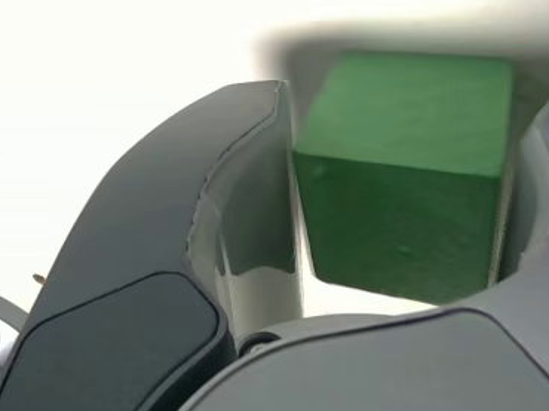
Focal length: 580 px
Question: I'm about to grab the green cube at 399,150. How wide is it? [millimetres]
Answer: 37 mm

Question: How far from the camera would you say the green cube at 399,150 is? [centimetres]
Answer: 10.6 cm

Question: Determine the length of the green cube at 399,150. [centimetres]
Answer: 5.3 cm

